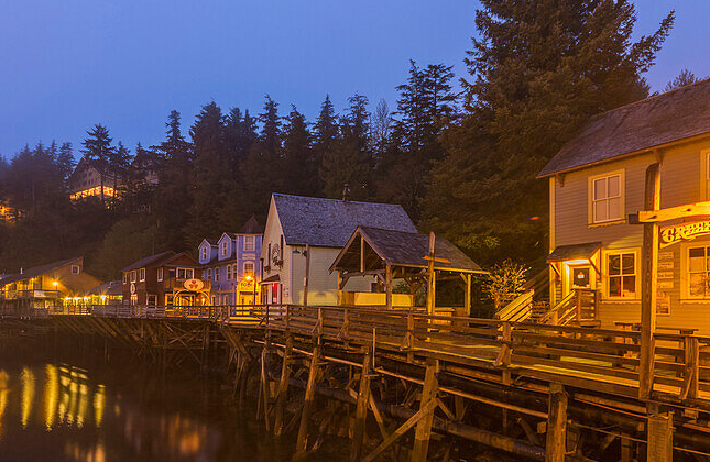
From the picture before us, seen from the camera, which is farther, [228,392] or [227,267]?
[227,267]

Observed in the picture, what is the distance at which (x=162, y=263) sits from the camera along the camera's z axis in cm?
5296

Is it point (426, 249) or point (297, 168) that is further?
point (297, 168)

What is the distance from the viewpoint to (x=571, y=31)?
30.8 meters

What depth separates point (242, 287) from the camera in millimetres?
42100

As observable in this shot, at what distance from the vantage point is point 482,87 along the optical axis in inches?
1149

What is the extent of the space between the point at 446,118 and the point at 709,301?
17394 millimetres

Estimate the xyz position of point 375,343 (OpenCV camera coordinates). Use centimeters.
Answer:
(49, 288, 1485)

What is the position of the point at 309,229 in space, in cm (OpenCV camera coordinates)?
(-285, -11, 3512)

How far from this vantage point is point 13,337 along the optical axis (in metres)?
58.4

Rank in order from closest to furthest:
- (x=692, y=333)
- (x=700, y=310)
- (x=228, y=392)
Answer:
(x=692, y=333), (x=700, y=310), (x=228, y=392)

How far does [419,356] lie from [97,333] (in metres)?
44.7

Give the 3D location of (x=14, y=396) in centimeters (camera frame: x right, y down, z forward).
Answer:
(-1667, 812, 2693)

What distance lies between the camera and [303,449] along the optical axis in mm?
16739

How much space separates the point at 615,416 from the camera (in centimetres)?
986

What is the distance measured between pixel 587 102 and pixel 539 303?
457 inches

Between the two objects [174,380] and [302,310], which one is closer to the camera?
[302,310]

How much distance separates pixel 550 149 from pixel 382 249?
10.1m

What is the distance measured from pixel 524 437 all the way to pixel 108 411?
17.7 m

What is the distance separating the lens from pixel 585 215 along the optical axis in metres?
19.4

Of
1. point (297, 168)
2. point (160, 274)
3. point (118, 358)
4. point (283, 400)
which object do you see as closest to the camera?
point (283, 400)

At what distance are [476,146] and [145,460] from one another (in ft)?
67.2

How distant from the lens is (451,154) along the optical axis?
29452 millimetres
